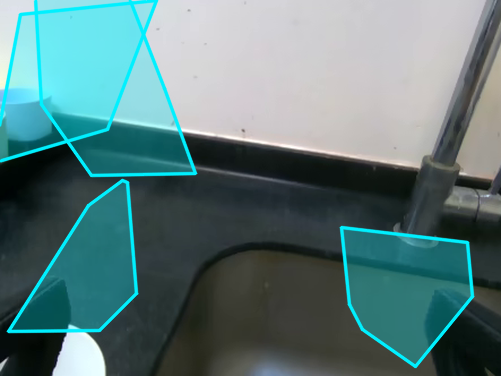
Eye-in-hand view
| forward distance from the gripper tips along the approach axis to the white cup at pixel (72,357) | 8 cm |
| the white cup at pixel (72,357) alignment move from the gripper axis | 12 cm left / 15 cm down |
